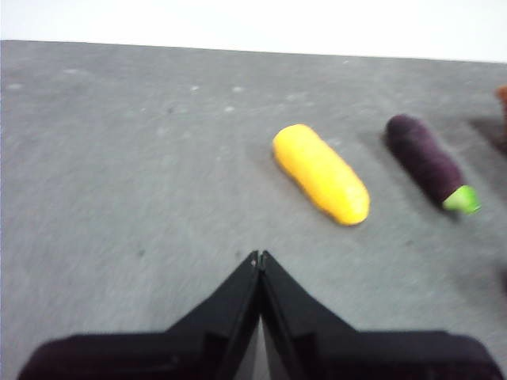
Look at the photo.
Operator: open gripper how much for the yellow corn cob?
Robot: 0.046 meters
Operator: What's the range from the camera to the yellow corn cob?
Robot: 0.336 meters
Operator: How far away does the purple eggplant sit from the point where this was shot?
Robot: 0.386 meters
